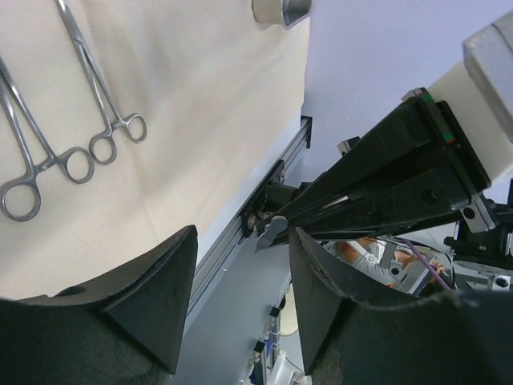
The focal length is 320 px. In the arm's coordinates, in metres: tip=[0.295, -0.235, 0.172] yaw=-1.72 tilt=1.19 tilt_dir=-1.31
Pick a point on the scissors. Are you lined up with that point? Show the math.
Scissors: at (90, 67)
Where the gripper would land if it went straight down: (33, 175)
Offset right in the image ≈ 0.061 m
Offset up in the image ≈ 0.060 m
Image right, in the arm's axes = (cos(yaw), sin(yaw)) = (cos(-1.72), sin(-1.72)) = (-0.149, -0.989)
Image up, in the arm's axes = (-sin(yaw), cos(yaw)) = (0.989, -0.149)
Move = offset right · image right + offset up · image up = 0.061 · (-0.149, -0.989) + 0.060 · (0.989, -0.149) = (0.050, -0.069) m
Target = tip + move = (0.295, -0.235) + (0.050, -0.069) = (0.345, -0.304) m
Distance to move = √(0.050² + (-0.069)²) = 0.085 m
Lined up (within 0.02 m)? 0.085 ≥ 0.02, so no
